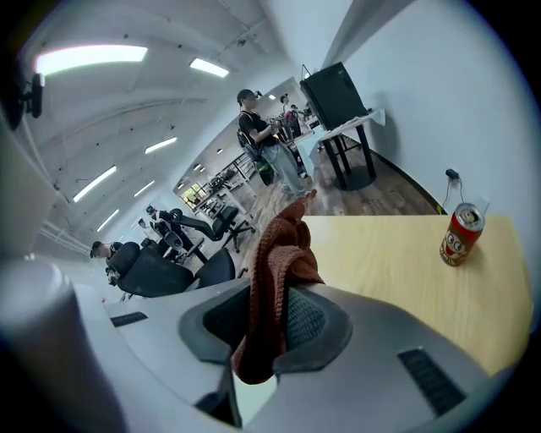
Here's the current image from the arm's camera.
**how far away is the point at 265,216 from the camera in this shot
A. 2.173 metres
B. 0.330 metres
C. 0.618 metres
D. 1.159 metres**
A.

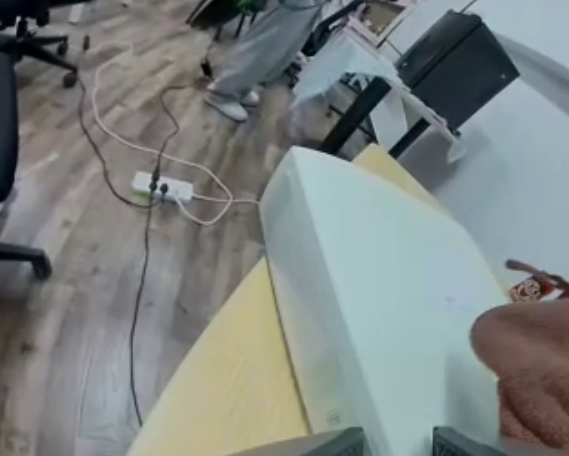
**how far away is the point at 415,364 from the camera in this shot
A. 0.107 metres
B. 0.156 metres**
A.

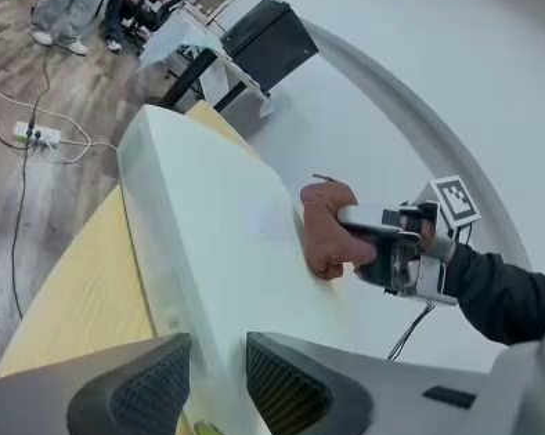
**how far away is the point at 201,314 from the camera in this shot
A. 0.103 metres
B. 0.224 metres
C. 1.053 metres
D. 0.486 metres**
A.

